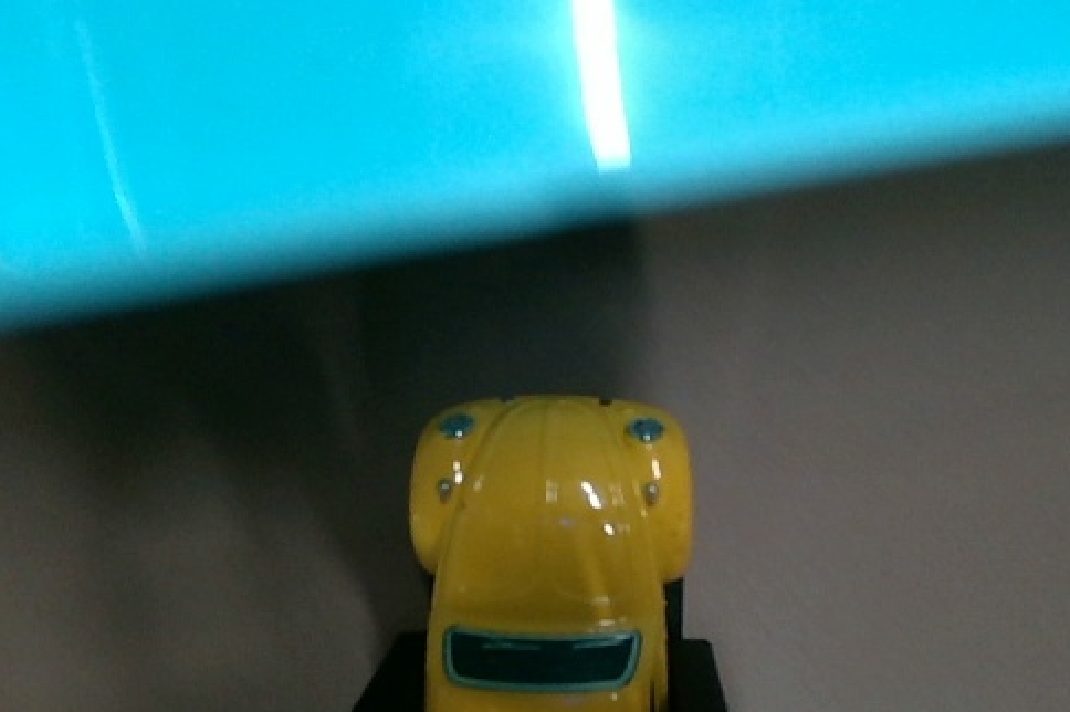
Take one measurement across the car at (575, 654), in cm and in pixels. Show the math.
Actual span ≈ 3.7 cm
Opposite edges: (427, 654), (666, 654)
Apparent span = 666 - 427 = 239 px
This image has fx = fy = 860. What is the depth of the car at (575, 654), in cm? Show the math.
Distance from the camera = focal length × actual span / apparent span = 860 × 3.7 / 239 = 13.3 cm
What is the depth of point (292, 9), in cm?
16.1
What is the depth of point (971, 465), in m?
0.19
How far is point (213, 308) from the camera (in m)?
0.17
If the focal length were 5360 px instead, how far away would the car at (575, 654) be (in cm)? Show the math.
Distance from the camera = focal length × actual span / apparent span = 5360 × 3.7 / 239 = 83.0 cm
